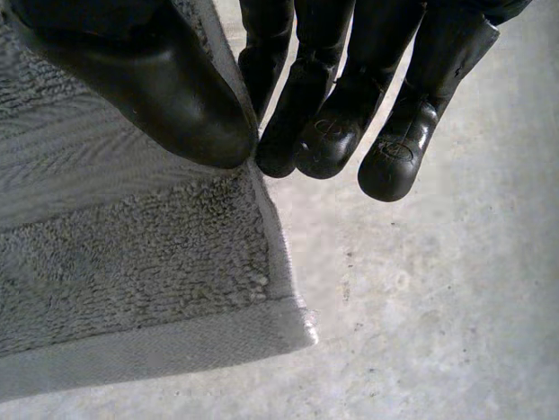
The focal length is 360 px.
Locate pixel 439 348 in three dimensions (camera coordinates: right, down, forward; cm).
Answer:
(34.4, 29.9, 76.7)

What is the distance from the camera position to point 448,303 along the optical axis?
0.774m

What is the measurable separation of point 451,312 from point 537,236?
296 millimetres

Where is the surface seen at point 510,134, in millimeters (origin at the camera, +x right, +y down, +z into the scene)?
(534, -175, 818)

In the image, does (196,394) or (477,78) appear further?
(477,78)

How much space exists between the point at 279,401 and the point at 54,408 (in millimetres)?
367

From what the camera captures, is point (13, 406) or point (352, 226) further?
point (352, 226)

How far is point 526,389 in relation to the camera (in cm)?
83.7

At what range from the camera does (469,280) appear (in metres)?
0.792

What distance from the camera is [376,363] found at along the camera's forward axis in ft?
2.359

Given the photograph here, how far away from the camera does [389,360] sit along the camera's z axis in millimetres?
728

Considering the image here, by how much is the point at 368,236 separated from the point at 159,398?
0.477 metres

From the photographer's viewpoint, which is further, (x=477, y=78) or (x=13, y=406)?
(x=477, y=78)

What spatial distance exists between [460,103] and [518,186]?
0.245 m

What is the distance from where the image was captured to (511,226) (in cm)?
82.4

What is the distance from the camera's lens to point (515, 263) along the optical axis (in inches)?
32.63

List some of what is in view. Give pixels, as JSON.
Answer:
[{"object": "towel", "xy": [126, 253]}]

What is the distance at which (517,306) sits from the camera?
83.2 cm
